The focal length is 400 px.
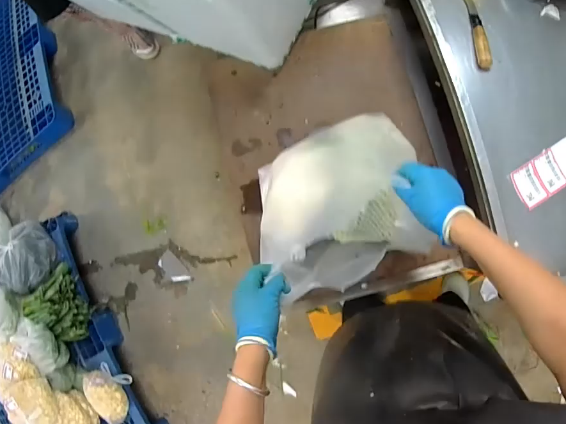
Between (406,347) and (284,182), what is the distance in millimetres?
349

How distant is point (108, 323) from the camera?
58.40 inches

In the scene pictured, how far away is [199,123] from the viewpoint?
1.51 m

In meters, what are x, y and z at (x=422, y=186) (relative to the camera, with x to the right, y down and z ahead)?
(0.187, -0.037, 0.510)

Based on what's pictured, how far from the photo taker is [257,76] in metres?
0.89

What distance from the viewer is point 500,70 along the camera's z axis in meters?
0.59

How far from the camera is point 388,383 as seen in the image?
482 mm

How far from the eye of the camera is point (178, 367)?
1501mm

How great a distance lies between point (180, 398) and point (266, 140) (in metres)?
1.16

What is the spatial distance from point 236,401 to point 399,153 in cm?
50.2

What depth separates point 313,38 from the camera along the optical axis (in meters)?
0.87

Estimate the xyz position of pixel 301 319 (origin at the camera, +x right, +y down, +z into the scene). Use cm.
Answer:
(6.5, 40.0, 143.0)

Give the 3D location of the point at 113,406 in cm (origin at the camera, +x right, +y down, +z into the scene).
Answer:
(-66.9, 70.5, 126.3)

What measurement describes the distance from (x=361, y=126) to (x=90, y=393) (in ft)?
4.41

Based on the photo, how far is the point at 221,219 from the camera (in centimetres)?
147.3

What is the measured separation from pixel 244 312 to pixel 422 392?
0.26 meters

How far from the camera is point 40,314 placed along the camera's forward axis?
1.26 meters

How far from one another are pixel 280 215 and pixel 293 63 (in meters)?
0.41
